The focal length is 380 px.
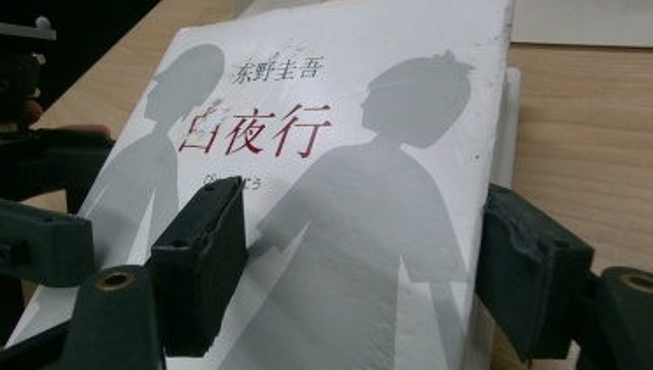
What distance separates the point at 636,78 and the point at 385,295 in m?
0.13

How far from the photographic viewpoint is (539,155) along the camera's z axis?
0.464 ft

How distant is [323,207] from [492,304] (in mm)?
44

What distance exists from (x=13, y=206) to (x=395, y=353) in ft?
0.42

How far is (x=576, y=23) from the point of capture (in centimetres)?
16.5

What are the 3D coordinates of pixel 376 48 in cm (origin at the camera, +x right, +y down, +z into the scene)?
(1.7, -4.7, 13.1)

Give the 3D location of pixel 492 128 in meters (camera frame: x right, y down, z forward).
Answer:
(0.040, -0.014, 0.092)

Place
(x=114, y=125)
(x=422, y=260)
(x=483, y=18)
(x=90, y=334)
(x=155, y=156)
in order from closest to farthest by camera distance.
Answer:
(x=90, y=334), (x=422, y=260), (x=483, y=18), (x=155, y=156), (x=114, y=125)

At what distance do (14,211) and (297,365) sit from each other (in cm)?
10.1

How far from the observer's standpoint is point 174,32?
15.75 inches

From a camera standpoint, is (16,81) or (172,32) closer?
(16,81)

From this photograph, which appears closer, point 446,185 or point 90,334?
point 90,334

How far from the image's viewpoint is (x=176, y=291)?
0.07 meters

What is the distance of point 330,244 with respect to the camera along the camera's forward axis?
0.09 meters

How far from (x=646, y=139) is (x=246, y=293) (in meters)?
0.14

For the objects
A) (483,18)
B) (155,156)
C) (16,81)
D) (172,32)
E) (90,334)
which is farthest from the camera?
(172,32)

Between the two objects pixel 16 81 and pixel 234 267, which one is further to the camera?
pixel 16 81

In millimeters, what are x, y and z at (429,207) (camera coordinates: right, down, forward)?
(24, 5, 88)

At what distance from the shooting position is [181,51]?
19.2 cm

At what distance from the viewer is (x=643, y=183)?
0.12m

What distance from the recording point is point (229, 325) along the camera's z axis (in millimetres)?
92

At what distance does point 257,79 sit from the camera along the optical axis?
0.16 m
